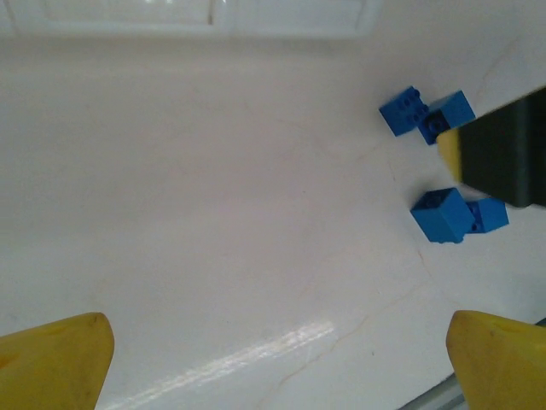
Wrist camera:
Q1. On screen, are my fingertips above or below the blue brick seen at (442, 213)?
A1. below

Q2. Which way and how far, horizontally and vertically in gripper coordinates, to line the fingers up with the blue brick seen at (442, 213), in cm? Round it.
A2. 14 right, 6 down

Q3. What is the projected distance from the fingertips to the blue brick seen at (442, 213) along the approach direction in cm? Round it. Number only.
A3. 19

